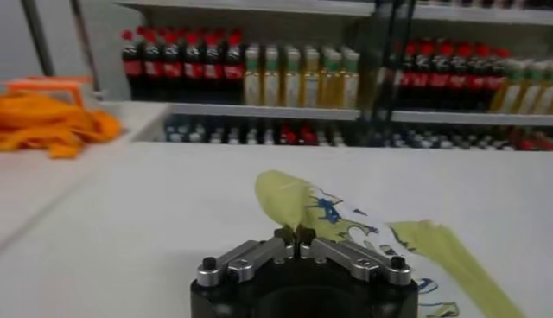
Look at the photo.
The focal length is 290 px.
far object the point at x=243, y=147 vs the point at x=502, y=306 = point at x=243, y=147
closest between the point at x=537, y=221 and the point at x=289, y=51 = point at x=537, y=221
closest between the point at x=420, y=228 and the point at x=415, y=155 = point at x=420, y=228
depth reading for the point at x=214, y=159 (centimeters) = 51.9
the point at x=420, y=228 / the point at x=502, y=306 distance (centimeters) = 11.5
distance between the point at x=214, y=159 and the point at x=289, y=51 (centimeters) = 67.4
